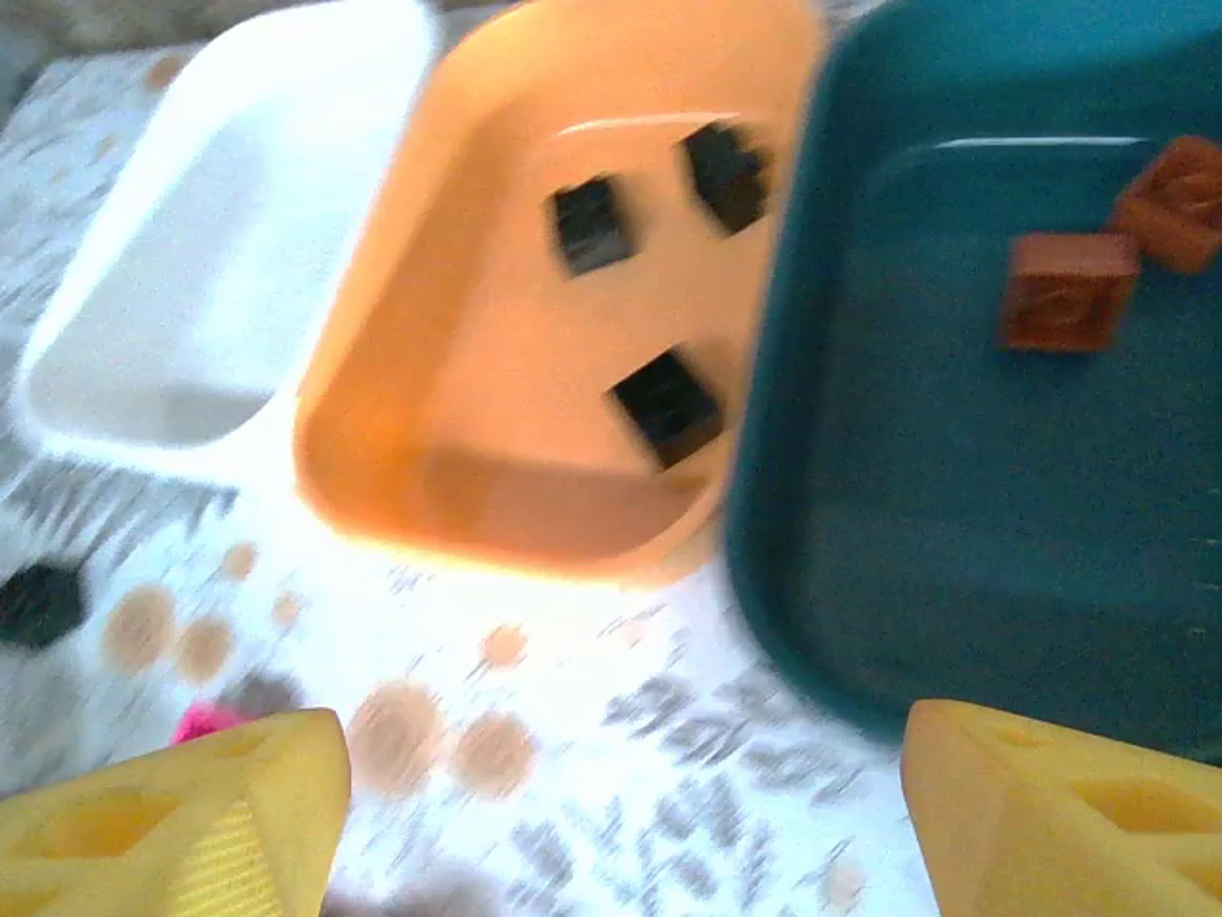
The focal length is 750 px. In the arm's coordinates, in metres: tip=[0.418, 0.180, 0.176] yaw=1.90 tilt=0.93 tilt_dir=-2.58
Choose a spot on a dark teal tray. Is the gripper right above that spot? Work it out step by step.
Dark teal tray: at (917, 574)
Spot straight below the gripper: (777, 790)
Gap right in the picture ≈ 0.052 m
Gap up in the picture ≈ 0.063 m
Picture right, in the arm's axes = (cos(yaw), sin(yaw)) = (cos(1.90), sin(1.90)) = (-0.323, 0.946)
Picture up, in the arm's axes = (-sin(yaw), cos(yaw)) = (-0.946, -0.323)
Move = gap right × picture right + gap up × picture up = 0.052 × (-0.323, 0.946) + 0.063 × (-0.946, -0.323) = (-0.076, 0.029) m
Target = tip + move = (0.418, 0.180) + (-0.076, 0.029) = (0.342, 0.209) m
Length of the move = √((-0.076)² + 0.029²) = 0.081 m
Lined up (within 0.02 m)? 0.081 ≥ 0.02, so no
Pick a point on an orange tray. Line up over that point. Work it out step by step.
Orange tray: at (440, 440)
Spot straight below the gripper: (777, 790)
Gap right in the picture ≈ -0.125 m
Gap up in the picture ≈ 0.140 m
Picture right, in the arm's axes = (cos(yaw), sin(yaw)) = (cos(1.90), sin(1.90)) = (-0.323, 0.946)
Picture up, in the arm's axes = (-sin(yaw), cos(yaw)) = (-0.946, -0.323)
Move = gap right × picture right + gap up × picture up = -0.125 × (-0.323, 0.946) + 0.140 × (-0.946, -0.323) = (-0.092, -0.163) m
Target = tip + move = (0.418, 0.180) + (-0.092, -0.163) = (0.326, 0.017) m
Length of the move = √((-0.092)² + (-0.163)²) = 0.187 m
Already lined up (within 0.02 m)? 0.187 ≥ 0.02, so no
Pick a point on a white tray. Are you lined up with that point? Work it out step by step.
White tray: at (172, 363)
Spot straight below the gripper: (777, 790)
Gap right in the picture ≈ -0.285 m
Gap up in the picture ≈ 0.211 m
Picture right, in the arm's axes = (cos(yaw), sin(yaw)) = (cos(1.90), sin(1.90)) = (-0.323, 0.946)
Picture up, in the arm's axes = (-sin(yaw), cos(yaw)) = (-0.946, -0.323)
Move = gap right × picture right + gap up × picture up = -0.285 × (-0.323, 0.946) + 0.211 × (-0.946, -0.323) = (-0.108, -0.338) m
Target = tip + move = (0.418, 0.180) + (-0.108, -0.338) = (0.310, -0.158) m
Length of the move = √((-0.108)² + (-0.338)²) = 0.355 m
Lined up (within 0.02 m)? 0.355 ≥ 0.02, so no
